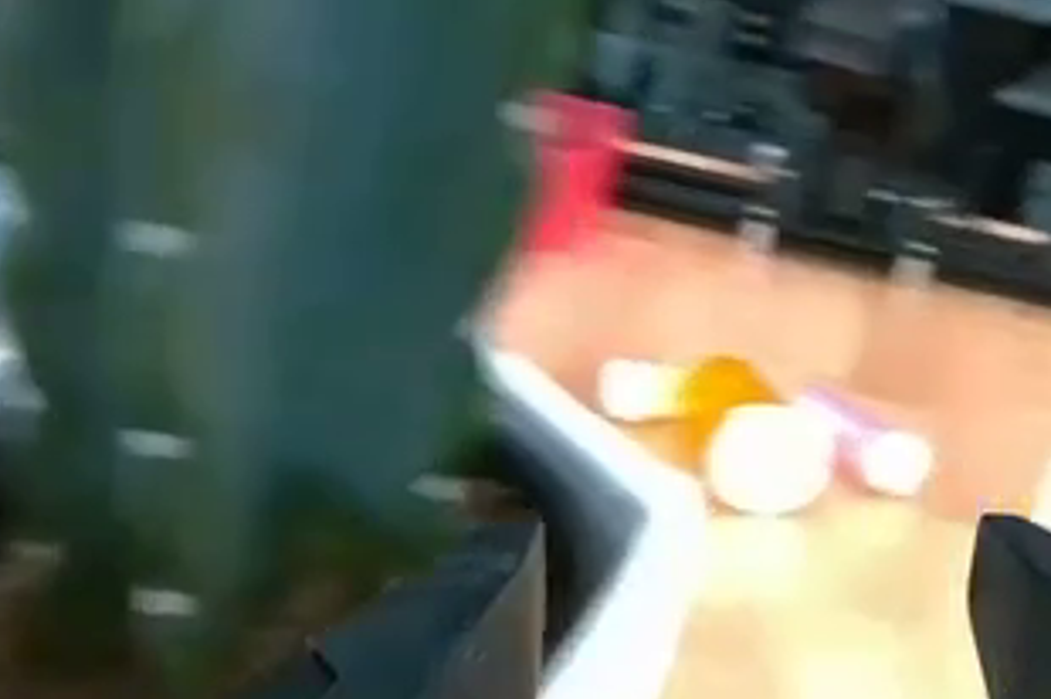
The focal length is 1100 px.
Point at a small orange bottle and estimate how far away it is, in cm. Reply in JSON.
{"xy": [761, 446], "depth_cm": 44.6}
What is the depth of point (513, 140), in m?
0.128
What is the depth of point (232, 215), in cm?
11.7
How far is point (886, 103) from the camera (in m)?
0.696
